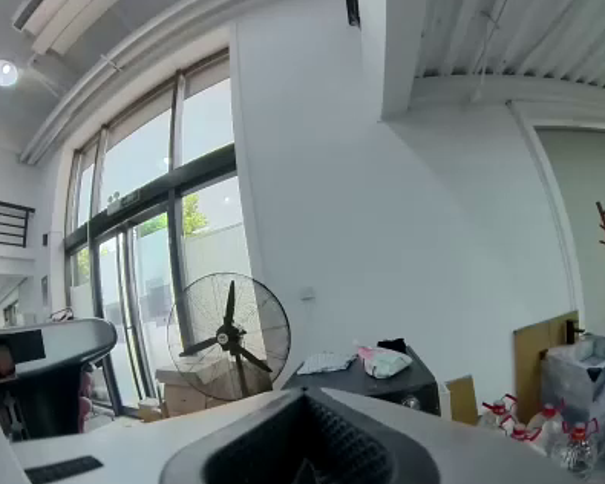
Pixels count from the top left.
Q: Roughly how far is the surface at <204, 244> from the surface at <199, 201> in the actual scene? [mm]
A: about 532 millimetres
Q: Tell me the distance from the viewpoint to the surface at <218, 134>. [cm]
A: about 267.8 centimetres
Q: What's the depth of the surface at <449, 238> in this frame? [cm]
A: about 155.0 centimetres
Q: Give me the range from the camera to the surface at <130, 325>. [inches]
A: about 98.1 inches
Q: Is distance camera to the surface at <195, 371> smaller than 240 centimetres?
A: yep
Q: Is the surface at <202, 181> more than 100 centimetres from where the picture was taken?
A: yep
